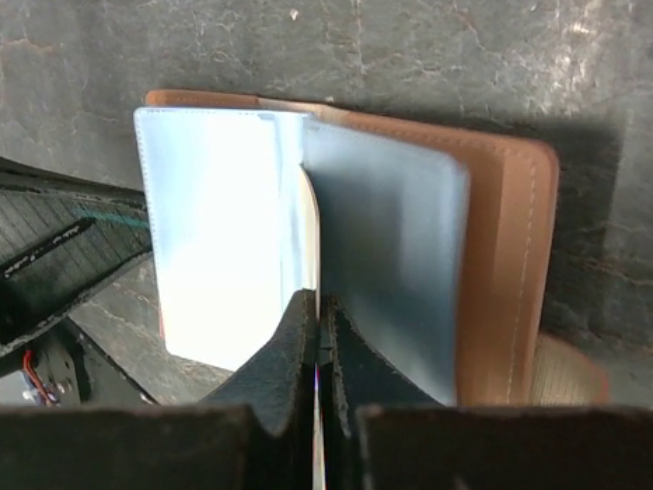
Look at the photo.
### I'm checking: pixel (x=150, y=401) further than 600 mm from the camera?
no

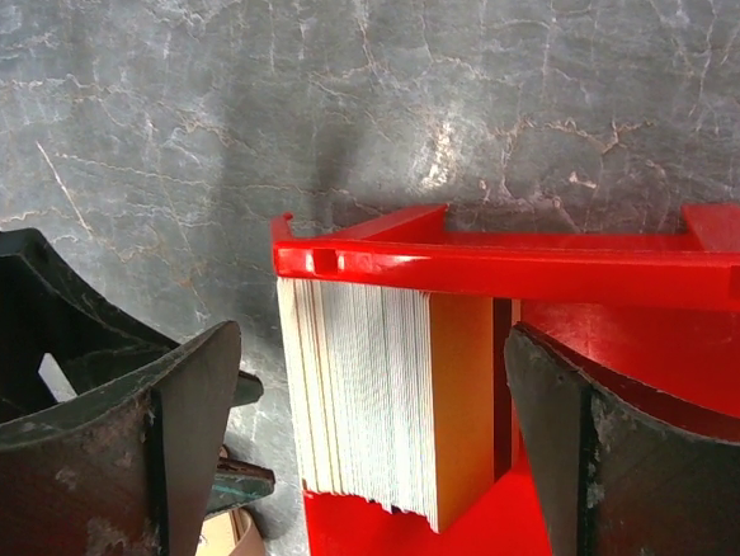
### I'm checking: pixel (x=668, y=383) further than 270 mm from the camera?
no

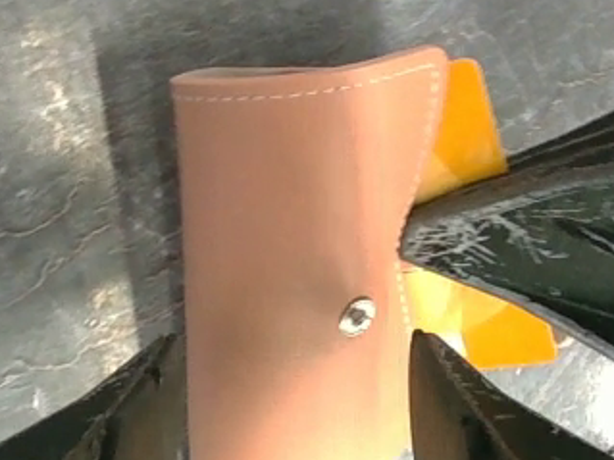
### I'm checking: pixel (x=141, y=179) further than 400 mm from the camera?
no

